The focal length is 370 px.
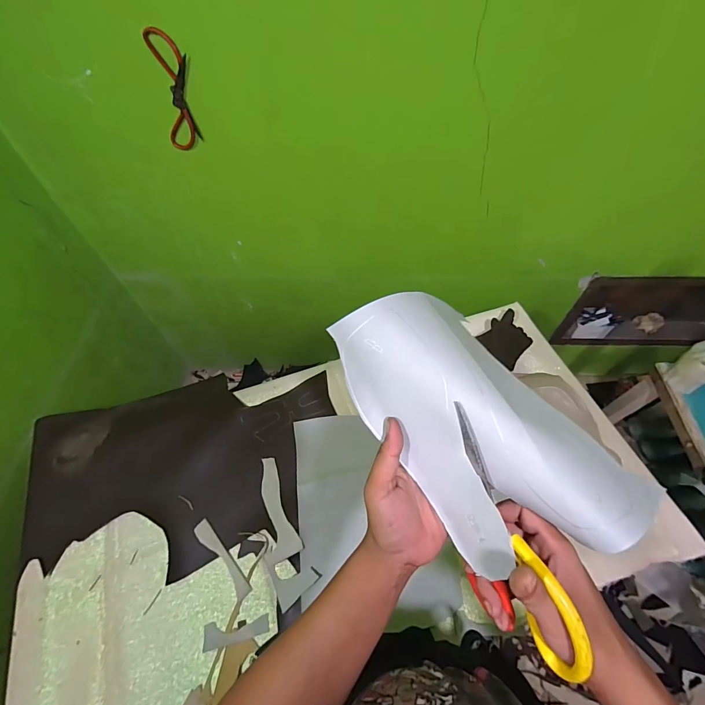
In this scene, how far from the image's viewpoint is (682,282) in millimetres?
1213

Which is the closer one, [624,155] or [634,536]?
[634,536]

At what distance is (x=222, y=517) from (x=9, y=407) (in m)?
0.636

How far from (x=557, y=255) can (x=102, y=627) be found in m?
1.365

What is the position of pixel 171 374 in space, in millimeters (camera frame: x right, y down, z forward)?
(-737, 88, 1500)

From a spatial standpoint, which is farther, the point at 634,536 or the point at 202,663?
the point at 202,663

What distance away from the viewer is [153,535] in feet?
2.322

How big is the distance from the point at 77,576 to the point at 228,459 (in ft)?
1.044

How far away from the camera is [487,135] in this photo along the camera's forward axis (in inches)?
32.24

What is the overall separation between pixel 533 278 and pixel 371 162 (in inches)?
25.00

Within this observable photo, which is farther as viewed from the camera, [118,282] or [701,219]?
[118,282]

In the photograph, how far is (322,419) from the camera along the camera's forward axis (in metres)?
0.776

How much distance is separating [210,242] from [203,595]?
0.881m

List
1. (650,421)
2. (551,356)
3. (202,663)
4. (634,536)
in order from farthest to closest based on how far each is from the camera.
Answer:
1. (650,421)
2. (551,356)
3. (202,663)
4. (634,536)

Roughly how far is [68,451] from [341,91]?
97.7 centimetres

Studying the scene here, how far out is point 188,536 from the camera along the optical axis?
69.9 centimetres

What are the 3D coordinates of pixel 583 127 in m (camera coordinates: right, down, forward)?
(0.503, -0.492, 0.807)

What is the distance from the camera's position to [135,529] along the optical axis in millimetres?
715

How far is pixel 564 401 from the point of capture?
77.2 centimetres

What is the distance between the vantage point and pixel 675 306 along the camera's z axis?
1.441 meters

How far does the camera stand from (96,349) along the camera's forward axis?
43.75 inches

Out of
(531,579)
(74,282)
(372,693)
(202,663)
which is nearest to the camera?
(531,579)

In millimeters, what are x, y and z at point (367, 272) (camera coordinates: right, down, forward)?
(43, -225, 1038)
